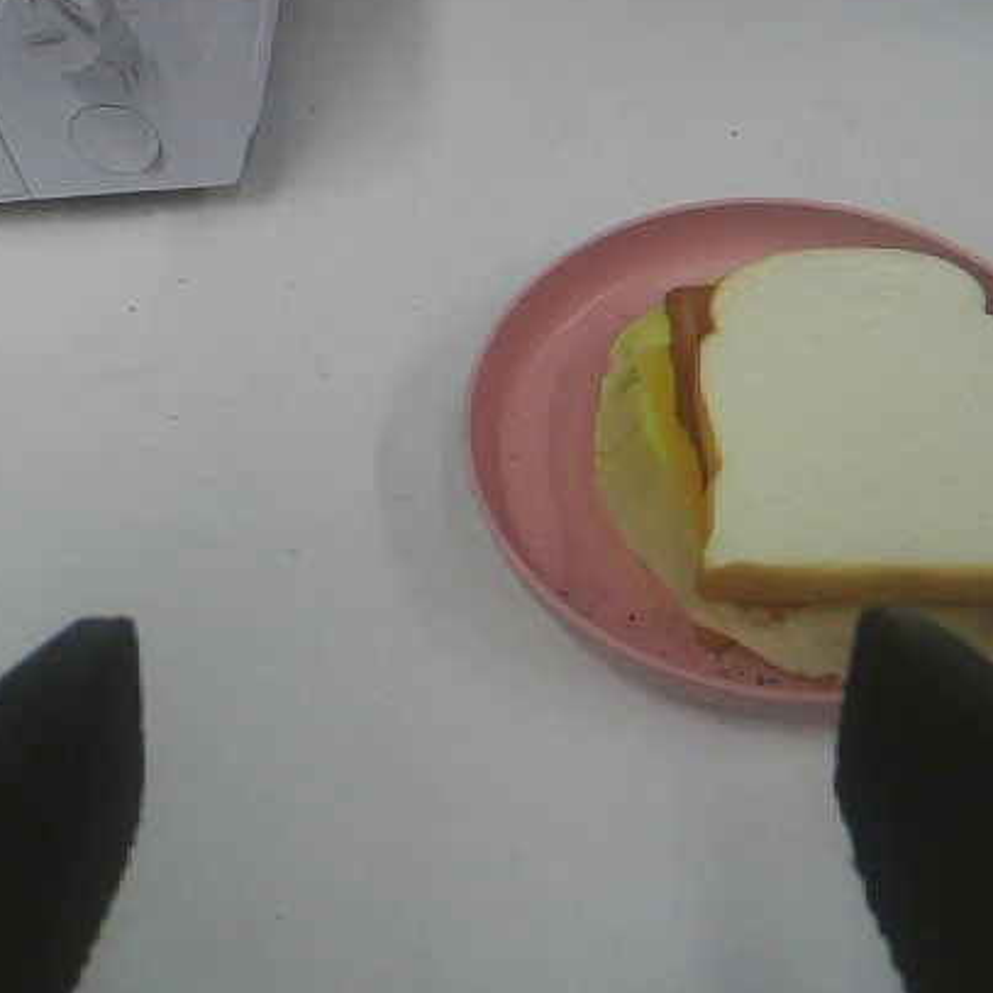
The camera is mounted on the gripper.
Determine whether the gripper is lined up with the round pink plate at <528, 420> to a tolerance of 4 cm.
no
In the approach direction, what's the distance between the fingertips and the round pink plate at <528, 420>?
12.0 in more.
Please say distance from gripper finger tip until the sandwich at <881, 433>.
Close to 11.0 in.
